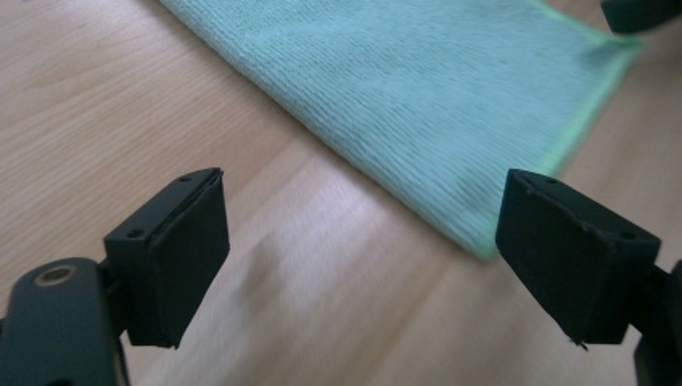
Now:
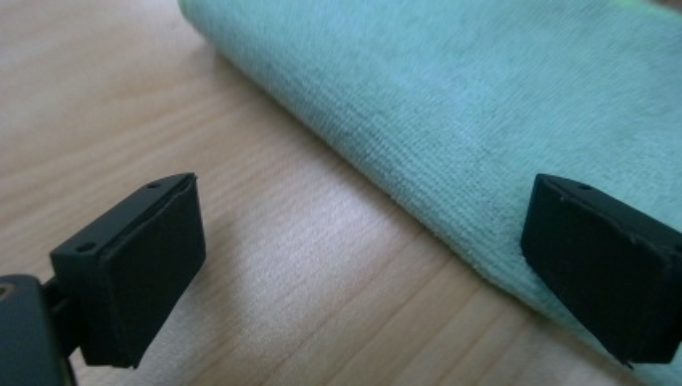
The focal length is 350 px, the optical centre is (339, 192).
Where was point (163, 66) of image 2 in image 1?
[73, 59]
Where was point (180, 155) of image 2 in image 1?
[88, 124]
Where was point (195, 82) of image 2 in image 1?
[99, 68]
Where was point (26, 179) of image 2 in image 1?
out of view
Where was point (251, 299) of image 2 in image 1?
hidden
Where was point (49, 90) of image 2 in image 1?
out of view
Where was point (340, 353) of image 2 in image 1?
hidden
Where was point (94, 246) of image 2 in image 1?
on the gripper
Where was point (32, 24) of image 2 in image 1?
out of view
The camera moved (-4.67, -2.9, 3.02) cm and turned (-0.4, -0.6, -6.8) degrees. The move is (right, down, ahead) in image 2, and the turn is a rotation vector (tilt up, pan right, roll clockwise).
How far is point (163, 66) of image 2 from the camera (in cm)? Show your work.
Match in image 1: (73, 59)
Lens distortion: small
Without the rotation = (73, 59) rotated by (0.4, 0.6, 6.8) degrees = (96, 27)
Disparity in x = 96 - 163 = -67 px
Pixels from centre = 96 - 339 = -243 px
Depth = (focal length × move right - pixels from centre × move ahead) / disparity = (350 × (-4.67) - (-243) × 3.02) / (-67) = (-1634.5 - (-733.86)) / (-67) = -900.64 / (-67) = 13.4 cm
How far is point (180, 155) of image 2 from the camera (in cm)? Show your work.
Match in image 1: (88, 124)
Lens distortion: small
Without the rotation = (88, 124) rotated by (0.4, 0.6, 6.8) degrees = (103, 93)
Disparity in x = 103 - 180 = -77 px
Pixels from centre = 103 - 339 = -236 px
Depth = (focal length × move right - pixels from centre × move ahead) / disparity = (350 × (-4.67) - (-236) × 3.02) / (-77) = (-1634.5 - (-712.72)) / (-77) = -921.78 / (-77) = 12.0 cm
